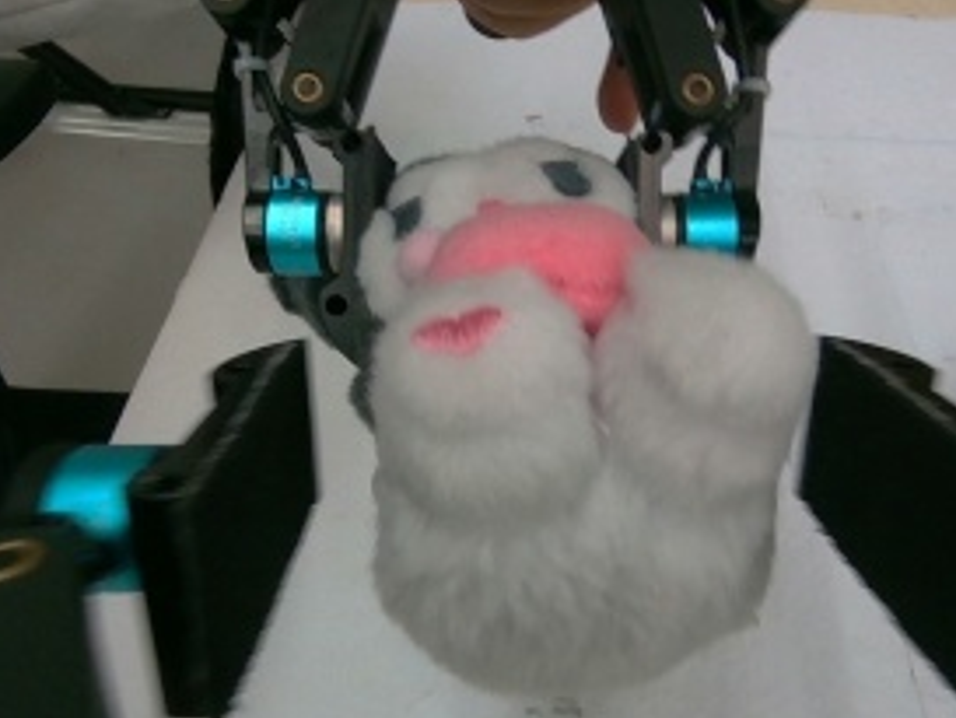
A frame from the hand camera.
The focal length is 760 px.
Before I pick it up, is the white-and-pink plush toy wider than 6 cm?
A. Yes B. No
B
